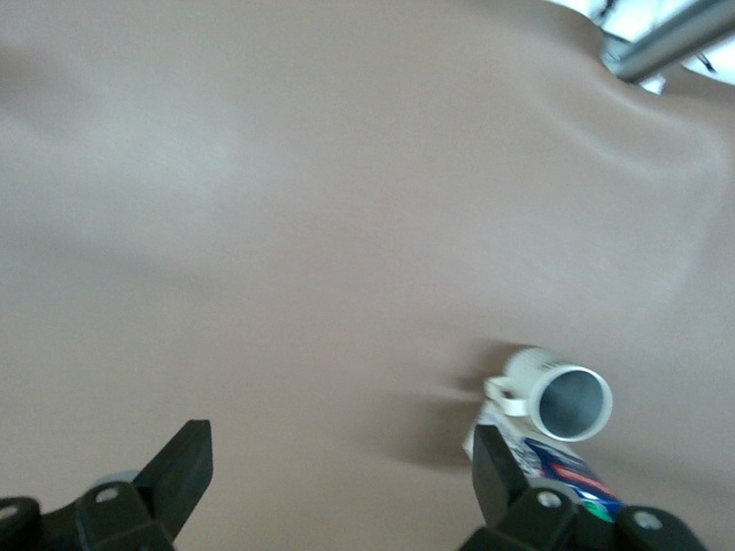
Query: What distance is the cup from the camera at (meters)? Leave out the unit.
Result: 0.537
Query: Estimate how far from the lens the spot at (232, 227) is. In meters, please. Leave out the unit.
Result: 0.528
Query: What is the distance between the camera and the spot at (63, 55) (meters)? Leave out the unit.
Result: 0.499
